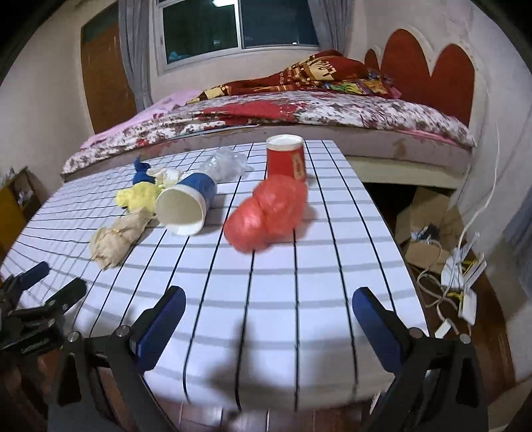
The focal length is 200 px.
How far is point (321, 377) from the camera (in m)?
0.12
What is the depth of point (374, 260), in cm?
19.8
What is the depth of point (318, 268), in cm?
20.1
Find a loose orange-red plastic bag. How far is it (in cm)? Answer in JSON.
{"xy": [267, 212], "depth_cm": 21.4}
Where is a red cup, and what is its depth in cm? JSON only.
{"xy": [285, 159], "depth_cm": 26.9}
